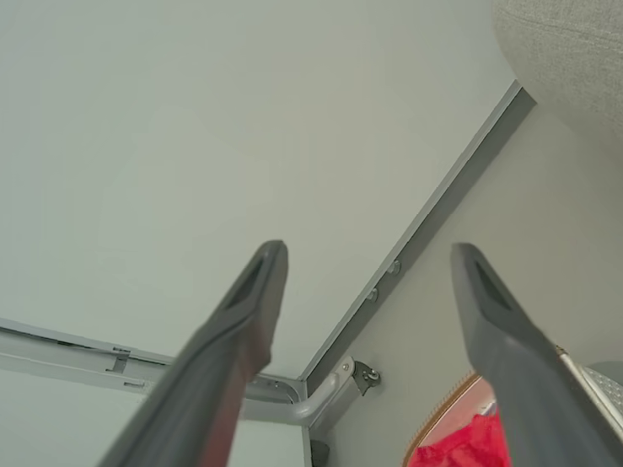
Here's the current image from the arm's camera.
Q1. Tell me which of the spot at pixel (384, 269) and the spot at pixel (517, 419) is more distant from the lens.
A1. the spot at pixel (384, 269)

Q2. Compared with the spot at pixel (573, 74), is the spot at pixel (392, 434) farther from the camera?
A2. yes

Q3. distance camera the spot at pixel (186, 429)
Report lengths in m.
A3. about 0.067 metres

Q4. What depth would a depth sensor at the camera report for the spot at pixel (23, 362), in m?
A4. about 0.785 metres

